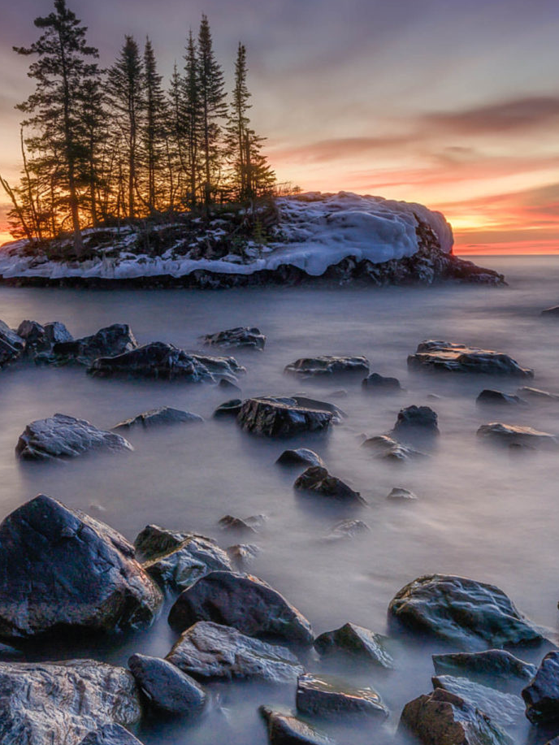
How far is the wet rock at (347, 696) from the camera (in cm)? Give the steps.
Endpoints: (295, 702), (385, 704)
Physical size ≈ 37.7 cm
Size in pixels = √((385 − 295)² + (704 − 702)²) = 90 px
Focal length ≈ 640 px
Distance from the camera = focal length × physical size ÷ size in pixels = 640 × 37.7 ÷ 90 = 268.1 cm
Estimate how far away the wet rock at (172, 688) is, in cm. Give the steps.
Endpoints: (128, 660), (200, 710)
Physical size ≈ 35.9 cm
Size in pixels = √((200 − 128)² + (710 − 660)²) = 88 px
Distance from the camera = focal length × physical size ÷ size in pixels = 640 × 35.9 ÷ 88 = 261.1 cm
